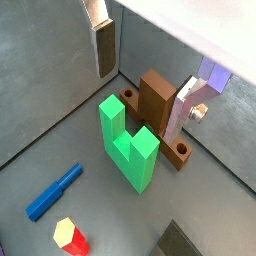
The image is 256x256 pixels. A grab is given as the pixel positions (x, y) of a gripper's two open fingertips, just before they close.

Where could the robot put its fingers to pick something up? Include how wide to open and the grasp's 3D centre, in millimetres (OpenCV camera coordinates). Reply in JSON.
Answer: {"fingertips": [[50, 175], [60, 218]], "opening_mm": 68, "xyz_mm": [-125, 88, 277]}

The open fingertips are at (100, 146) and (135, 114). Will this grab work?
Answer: Yes

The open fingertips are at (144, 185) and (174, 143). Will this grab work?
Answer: No

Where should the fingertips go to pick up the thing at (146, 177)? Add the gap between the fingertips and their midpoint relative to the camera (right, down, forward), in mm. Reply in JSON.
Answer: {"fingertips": [[113, 163], [149, 128]], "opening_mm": 77, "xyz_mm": [12, 19, 251]}

